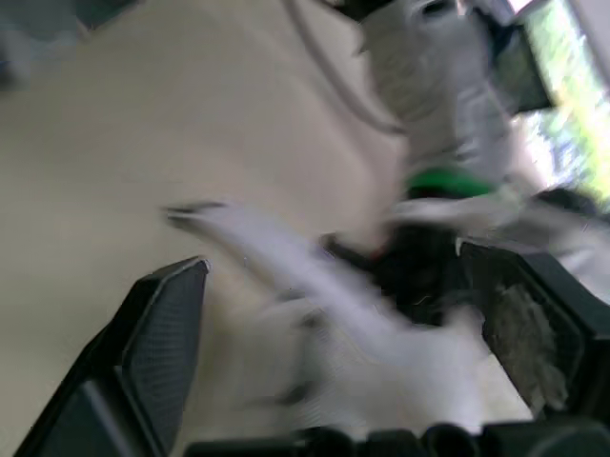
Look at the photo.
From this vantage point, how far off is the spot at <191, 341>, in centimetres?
8.8 cm.
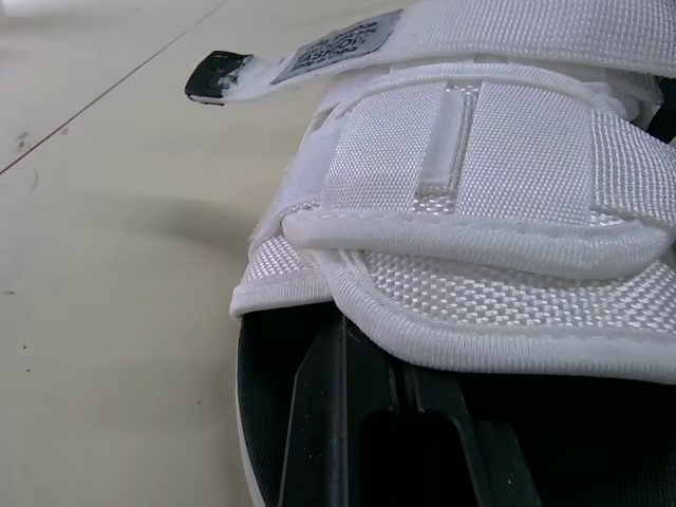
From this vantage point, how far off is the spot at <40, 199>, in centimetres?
18.1 cm.
